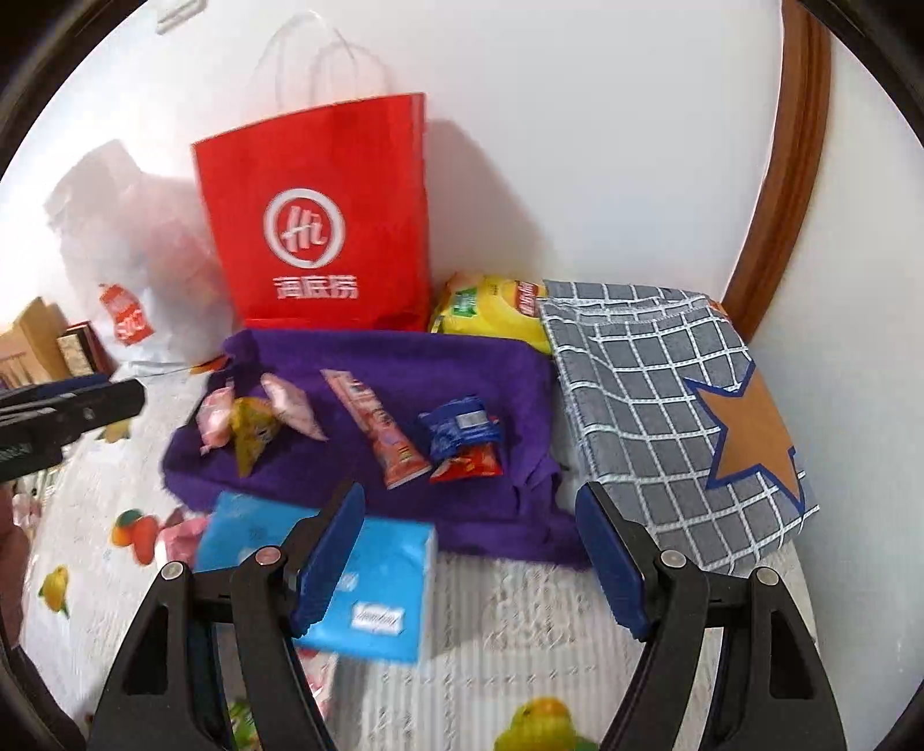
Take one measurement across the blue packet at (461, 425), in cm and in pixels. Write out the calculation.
Real span ≈ 4.8 cm
Opposite edges: (430, 436), (488, 417)
Span in pixels = √((488 - 430)² + (436 - 417)²) = 61 px
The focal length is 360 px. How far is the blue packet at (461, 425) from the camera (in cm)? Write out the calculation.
Distance from the camera = focal length × real span / span in pixels = 360 × 4.8 / 61 = 28.3 cm
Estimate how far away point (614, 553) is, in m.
0.079
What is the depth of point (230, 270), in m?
0.311
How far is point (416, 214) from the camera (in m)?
0.279
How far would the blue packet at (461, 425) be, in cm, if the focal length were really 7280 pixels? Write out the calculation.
Distance from the camera = focal length × real span / span in pixels = 7280 × 4.8 / 61 = 572.9 cm
